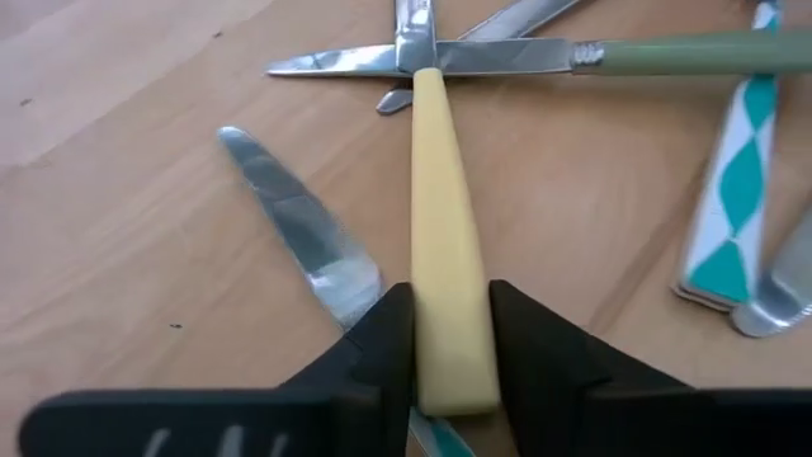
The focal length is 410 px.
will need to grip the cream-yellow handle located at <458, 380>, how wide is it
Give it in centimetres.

1.6

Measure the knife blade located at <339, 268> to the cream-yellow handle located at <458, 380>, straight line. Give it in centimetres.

4.0

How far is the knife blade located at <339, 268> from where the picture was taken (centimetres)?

10.4

